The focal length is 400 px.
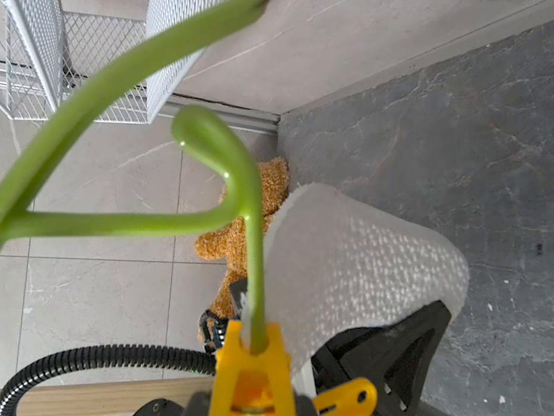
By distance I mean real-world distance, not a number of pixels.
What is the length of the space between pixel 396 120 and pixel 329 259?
12.61 inches

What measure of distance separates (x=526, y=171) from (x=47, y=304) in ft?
2.364

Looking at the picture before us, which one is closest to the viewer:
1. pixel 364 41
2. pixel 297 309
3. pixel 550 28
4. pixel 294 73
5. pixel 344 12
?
pixel 297 309

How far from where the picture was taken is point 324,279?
0.207 metres

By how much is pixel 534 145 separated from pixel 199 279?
2.008 ft

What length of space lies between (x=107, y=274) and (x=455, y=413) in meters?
0.585

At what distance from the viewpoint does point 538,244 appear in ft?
1.081

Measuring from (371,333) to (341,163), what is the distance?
0.350 m

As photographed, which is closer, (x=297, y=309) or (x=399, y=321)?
(x=297, y=309)

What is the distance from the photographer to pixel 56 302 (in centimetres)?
68.9

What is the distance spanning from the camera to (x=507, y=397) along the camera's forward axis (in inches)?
13.67

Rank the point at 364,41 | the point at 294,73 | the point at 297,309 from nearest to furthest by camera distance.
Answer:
the point at 297,309, the point at 364,41, the point at 294,73

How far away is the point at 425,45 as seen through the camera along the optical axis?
16.90 inches

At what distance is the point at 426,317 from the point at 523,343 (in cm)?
13.3

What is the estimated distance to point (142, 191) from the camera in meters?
0.744

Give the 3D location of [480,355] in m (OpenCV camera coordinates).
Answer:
(0.178, 0.120, 0.372)

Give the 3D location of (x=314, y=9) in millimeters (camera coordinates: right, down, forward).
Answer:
(36, -184, 387)

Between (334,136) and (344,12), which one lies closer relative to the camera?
(344,12)

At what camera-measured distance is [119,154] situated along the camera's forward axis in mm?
726

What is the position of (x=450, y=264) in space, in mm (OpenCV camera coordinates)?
(111, 33, 266)

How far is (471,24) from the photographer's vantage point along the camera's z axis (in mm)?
377

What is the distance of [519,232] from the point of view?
0.343m
